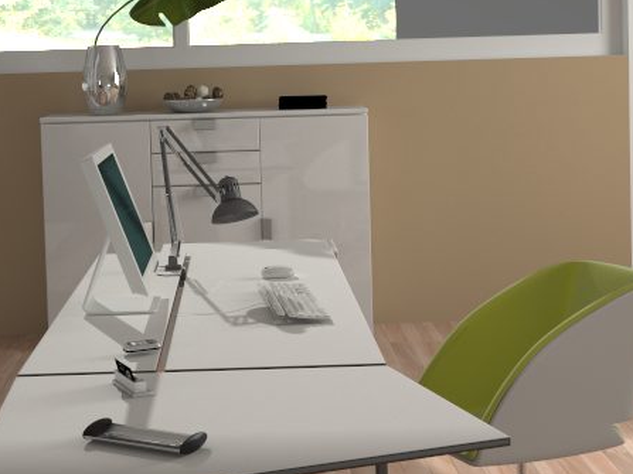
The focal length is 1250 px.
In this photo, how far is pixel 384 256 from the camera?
20.6ft

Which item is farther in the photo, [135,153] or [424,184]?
[424,184]

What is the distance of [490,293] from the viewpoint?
6.33 m

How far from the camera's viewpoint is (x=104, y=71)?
572cm

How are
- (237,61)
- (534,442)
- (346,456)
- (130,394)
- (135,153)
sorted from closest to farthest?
(346,456) < (130,394) < (534,442) < (135,153) < (237,61)

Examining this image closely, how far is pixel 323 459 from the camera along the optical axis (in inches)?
84.1

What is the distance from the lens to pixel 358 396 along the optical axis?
8.20ft

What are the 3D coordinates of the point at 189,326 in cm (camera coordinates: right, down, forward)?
(-32, 22, 315)

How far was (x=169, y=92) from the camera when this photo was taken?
19.9 ft

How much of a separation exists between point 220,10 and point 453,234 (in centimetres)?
161

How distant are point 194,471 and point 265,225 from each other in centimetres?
375

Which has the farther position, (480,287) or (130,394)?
(480,287)

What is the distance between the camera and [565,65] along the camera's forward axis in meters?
6.18

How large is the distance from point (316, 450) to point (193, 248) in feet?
7.79

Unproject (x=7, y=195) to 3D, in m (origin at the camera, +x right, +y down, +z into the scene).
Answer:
(-1.53, -0.20, 6.11)

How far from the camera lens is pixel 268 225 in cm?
580

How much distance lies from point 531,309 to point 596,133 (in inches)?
124

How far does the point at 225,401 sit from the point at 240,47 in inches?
153

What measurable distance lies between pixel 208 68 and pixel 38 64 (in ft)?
2.82

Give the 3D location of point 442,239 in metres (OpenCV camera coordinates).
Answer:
(0.62, 0.01, 6.28)

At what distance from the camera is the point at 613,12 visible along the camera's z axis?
6.25m

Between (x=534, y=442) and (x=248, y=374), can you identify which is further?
(x=534, y=442)

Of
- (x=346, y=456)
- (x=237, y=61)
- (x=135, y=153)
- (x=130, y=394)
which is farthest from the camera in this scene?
(x=237, y=61)
